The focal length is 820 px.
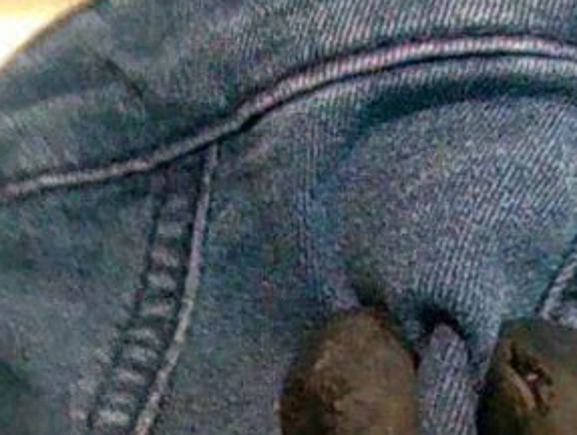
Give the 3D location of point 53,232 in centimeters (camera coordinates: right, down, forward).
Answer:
(-3.8, 0.3, 13.6)

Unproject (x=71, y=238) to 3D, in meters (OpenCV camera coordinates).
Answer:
(-0.034, 0.004, 0.135)

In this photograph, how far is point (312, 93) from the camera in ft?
0.38

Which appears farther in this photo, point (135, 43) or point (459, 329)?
point (135, 43)

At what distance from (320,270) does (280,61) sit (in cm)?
3.1

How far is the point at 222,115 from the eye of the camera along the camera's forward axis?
0.12 m

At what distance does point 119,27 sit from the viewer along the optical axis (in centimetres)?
13.8

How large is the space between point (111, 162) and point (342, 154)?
0.129 feet

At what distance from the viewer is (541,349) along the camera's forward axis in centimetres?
8.4

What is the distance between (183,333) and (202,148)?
28mm

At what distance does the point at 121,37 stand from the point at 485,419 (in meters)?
0.09

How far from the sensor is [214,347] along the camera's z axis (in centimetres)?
12.1

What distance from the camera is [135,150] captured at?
0.13 m

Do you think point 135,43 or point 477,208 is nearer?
point 477,208

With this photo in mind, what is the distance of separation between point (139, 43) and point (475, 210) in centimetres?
6.3

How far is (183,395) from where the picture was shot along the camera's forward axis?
11.9 centimetres

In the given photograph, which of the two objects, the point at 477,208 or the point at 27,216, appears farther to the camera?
the point at 27,216

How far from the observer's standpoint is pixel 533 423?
0.228 ft

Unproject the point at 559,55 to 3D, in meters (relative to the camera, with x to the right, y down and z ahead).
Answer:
(0.038, -0.023, 0.114)

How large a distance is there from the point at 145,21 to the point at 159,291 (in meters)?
0.04

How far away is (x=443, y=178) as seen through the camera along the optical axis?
0.11 m
